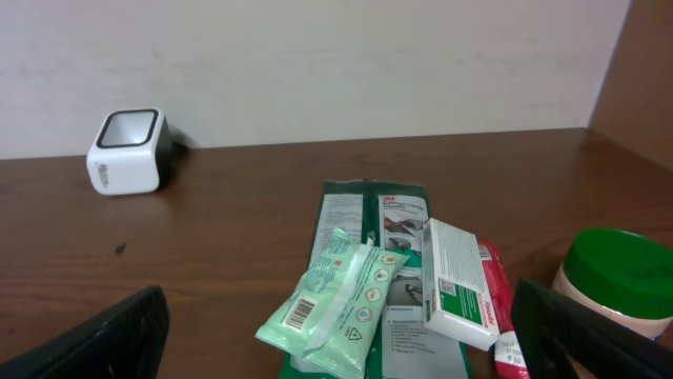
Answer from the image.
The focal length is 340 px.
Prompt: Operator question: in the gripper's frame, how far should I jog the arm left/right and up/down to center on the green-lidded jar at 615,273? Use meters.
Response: 0.187 meters to the right, then 0.074 meters down.

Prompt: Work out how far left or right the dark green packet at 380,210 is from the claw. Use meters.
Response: 0.054 meters to the right.

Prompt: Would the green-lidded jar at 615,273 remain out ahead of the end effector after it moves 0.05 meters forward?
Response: Yes.

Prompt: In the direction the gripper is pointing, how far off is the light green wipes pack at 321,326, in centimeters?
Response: Approx. 11.4 centimeters.

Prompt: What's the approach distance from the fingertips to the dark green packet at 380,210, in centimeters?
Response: Approx. 28.9 centimeters.

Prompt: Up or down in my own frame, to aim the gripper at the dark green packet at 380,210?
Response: Down.

